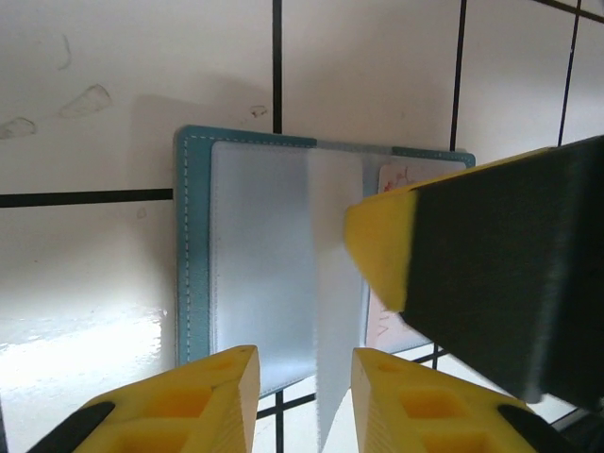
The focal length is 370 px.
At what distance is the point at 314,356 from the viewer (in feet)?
0.559

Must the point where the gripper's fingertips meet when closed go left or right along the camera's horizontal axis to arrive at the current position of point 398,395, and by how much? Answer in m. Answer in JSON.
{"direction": "right", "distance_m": 0.016}

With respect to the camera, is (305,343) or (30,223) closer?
(30,223)

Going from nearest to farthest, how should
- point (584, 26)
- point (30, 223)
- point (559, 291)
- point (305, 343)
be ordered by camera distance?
point (559, 291), point (30, 223), point (305, 343), point (584, 26)

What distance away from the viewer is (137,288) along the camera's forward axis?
0.433 ft

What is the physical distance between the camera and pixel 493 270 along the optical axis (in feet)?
0.274

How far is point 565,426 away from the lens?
1.021 ft

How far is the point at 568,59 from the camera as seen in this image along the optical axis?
0.748 ft

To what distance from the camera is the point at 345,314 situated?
17.4cm

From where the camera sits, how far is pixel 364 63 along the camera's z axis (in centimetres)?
16.0

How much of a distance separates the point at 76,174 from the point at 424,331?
0.114 metres

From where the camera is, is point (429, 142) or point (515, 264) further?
point (429, 142)

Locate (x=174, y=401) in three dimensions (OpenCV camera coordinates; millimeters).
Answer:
(-24, 33, 71)

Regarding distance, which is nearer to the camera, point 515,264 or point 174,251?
point 515,264

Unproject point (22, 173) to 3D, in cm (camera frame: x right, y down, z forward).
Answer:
(-8.3, -1.7, 11.1)

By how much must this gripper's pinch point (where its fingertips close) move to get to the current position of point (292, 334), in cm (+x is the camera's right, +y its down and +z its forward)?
(-0.5, 1.1, 6.7)

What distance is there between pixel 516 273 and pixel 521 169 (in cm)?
2.2

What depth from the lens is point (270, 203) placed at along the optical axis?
0.146 m

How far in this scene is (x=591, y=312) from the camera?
0.264 feet

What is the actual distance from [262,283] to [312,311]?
2.9 centimetres

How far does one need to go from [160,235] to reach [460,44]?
0.168 metres

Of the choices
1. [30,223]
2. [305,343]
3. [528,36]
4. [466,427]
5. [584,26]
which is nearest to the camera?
[466,427]

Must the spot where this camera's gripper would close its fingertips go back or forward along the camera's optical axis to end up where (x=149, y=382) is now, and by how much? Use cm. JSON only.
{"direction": "back", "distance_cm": 2.3}

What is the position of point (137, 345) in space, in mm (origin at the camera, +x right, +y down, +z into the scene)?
(-60, 43, 136)

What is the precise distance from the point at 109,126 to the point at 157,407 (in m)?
0.090

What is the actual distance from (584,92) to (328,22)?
0.198 meters

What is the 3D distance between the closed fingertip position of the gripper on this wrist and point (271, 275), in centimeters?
6.1
